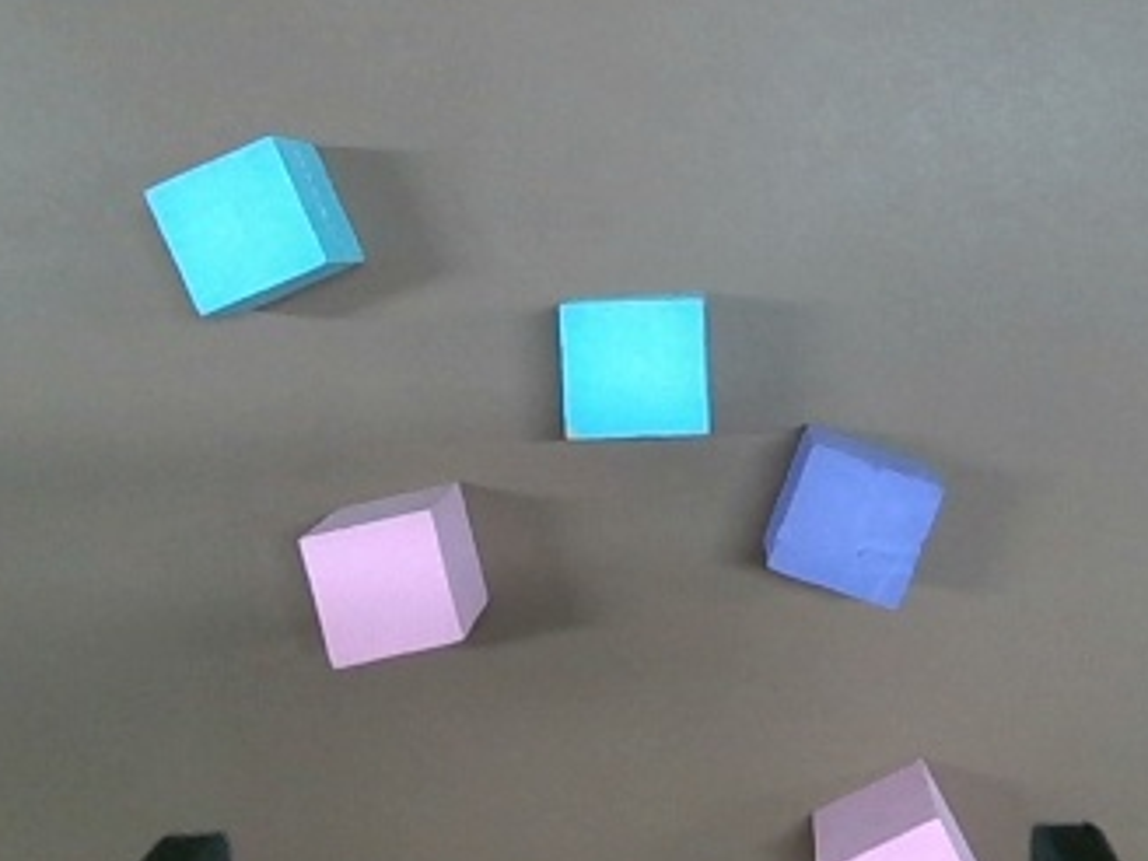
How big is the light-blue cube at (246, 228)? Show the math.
Physical size ≈ 7.2 cm
Edges: (176, 259), (333, 190)
Size in the image = √((333 − 176)² + (259 − 190)²) = 171 px
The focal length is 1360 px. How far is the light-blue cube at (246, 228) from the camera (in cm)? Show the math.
Depth = focal length × physical size / size in the image = 1360 × 7.2 / 171 = 57.3 cm
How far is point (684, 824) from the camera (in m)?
0.65
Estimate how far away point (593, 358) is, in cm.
57.2
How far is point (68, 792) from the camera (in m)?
0.65
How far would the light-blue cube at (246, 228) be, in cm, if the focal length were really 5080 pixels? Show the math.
Depth = focal length × physical size / size in the image = 5080 × 7.2 / 171 = 213.9 cm
